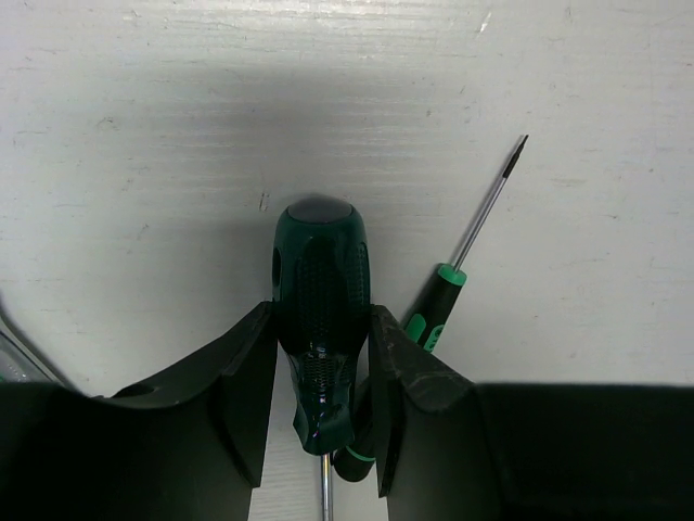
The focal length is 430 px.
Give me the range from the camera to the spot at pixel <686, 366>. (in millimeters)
192 mm
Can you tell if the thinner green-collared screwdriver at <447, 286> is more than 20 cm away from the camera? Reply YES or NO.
NO
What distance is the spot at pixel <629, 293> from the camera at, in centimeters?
17.0 cm
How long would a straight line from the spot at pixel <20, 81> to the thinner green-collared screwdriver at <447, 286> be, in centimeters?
14.1 cm
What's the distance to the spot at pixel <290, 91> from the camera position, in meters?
0.123 m
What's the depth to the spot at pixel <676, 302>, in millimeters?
175 mm
